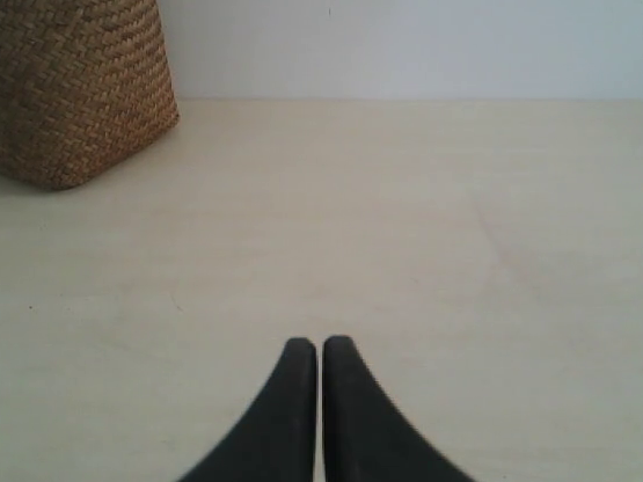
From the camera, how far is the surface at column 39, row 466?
30 centimetres
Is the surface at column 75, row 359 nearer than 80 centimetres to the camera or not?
yes
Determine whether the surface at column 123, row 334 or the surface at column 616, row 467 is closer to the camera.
the surface at column 616, row 467
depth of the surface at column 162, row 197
50 centimetres
